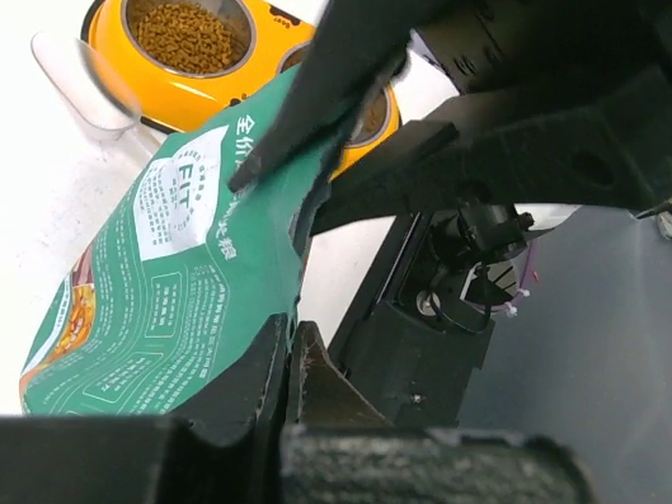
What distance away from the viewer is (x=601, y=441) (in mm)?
605

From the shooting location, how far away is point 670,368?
690mm

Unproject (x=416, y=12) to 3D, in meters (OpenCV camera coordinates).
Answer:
(0.015, -0.045, 0.096)

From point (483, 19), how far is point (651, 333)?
728 millimetres

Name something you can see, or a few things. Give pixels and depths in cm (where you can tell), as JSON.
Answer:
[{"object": "foil", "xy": [291, 333], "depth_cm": 12.6}, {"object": "clear plastic scoop", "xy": [87, 81]}]

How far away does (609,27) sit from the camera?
86 millimetres

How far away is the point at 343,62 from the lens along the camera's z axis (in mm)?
114

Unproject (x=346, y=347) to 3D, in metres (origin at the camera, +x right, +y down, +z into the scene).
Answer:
(0.010, 0.100, 0.521)

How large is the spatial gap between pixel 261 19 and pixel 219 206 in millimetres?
441

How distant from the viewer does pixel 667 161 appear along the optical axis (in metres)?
0.088

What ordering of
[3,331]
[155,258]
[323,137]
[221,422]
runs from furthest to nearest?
[3,331] → [155,258] → [323,137] → [221,422]

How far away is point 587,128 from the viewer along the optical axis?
0.291 ft

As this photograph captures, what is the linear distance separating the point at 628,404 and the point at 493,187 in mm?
657

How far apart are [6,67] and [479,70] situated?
51.9 cm

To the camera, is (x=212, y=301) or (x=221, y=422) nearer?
(x=221, y=422)

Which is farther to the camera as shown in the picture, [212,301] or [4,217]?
[4,217]

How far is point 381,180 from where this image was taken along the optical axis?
134 millimetres

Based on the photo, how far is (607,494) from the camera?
583 mm
